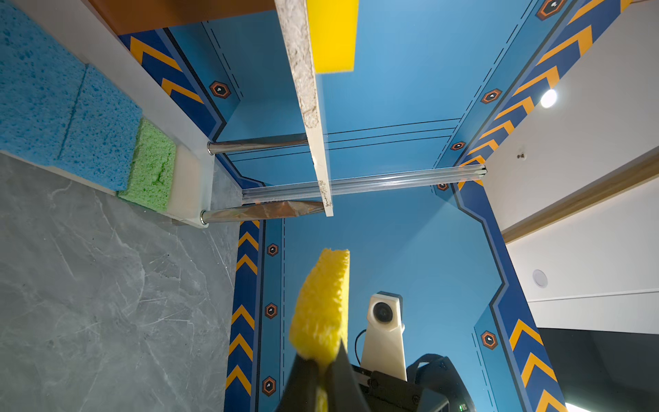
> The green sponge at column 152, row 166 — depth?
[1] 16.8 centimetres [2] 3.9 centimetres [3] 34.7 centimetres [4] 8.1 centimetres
3
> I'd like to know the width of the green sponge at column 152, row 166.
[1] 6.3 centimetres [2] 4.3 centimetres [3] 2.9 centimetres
1
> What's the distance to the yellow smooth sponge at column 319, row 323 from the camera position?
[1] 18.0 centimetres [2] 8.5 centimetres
2
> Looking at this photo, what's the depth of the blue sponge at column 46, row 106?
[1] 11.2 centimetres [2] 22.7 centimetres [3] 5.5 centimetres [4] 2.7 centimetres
2
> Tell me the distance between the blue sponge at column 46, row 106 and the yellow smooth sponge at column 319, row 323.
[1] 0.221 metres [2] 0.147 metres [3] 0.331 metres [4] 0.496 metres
3
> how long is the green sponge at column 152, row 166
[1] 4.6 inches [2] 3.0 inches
1
